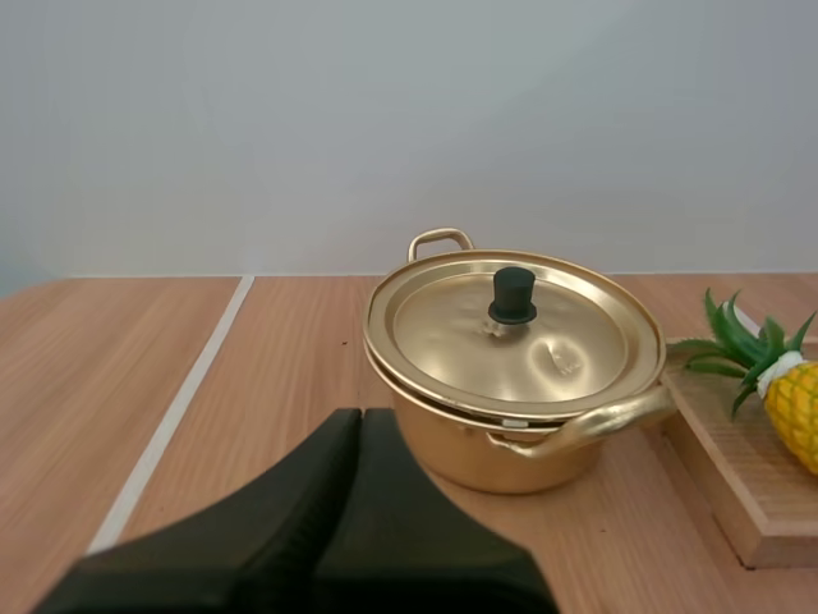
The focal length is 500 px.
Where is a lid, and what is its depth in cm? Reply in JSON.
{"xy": [499, 333], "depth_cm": 27.1}
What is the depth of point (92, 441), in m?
0.305
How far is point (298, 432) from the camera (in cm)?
31.1
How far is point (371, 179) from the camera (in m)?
0.448
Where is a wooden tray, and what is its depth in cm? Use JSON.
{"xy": [757, 489], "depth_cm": 26.3}
